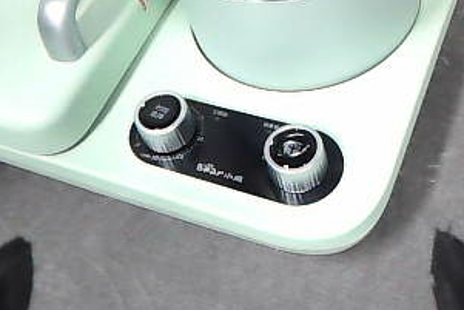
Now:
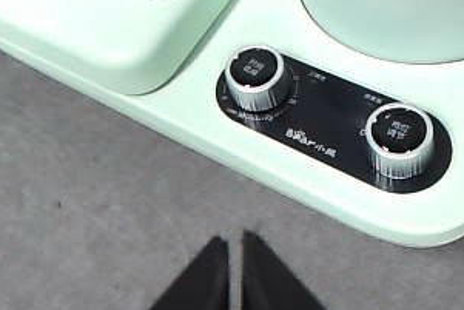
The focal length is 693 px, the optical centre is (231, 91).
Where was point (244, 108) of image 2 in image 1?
[156, 151]
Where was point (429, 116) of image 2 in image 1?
[318, 133]
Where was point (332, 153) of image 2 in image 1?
[239, 179]
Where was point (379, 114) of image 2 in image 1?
[275, 137]
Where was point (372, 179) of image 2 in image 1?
[278, 197]
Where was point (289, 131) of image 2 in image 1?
[199, 166]
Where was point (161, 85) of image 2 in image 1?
[77, 141]
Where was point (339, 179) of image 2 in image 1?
[250, 202]
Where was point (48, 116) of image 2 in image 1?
out of view
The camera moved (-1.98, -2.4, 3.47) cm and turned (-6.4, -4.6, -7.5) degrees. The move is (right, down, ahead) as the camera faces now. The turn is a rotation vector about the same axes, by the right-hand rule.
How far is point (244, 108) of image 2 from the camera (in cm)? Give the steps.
Same point in image 1: (156, 151)
Lens distortion: small
Corrected for the turn = (156, 151) rotated by (6.4, 4.6, 7.5) degrees = (210, 67)
Disparity in y = 67 - 108 = -41 px
Pixels from centre = 67 - 91 = -24 px
Depth = (focal length × move down - pixels from centre × move ahead) / disparity = (693 × (-2.4) - (-24) × 3.47) / (-41) = (-1663.2 - (-83.28)) / (-41) = -1579.92 / (-41) = 38.5 cm
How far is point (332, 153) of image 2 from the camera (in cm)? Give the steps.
Same point in image 1: (239, 179)
Lens distortion: small
Corrected for the turn = (239, 179) rotated by (6.4, 4.6, 7.5) degrees = (288, 105)
Disparity in y = 105 - 153 = -48 px
Pixels from centre = 105 - 91 = 14 px
Depth = (focal length × move down - pixels from centre × move ahead) / disparity = (693 × (-2.4) - 14 × 3.47) / (-48) = (-1663.2 - 48.58) / (-48) = -1711.78 / (-48) = 35.7 cm
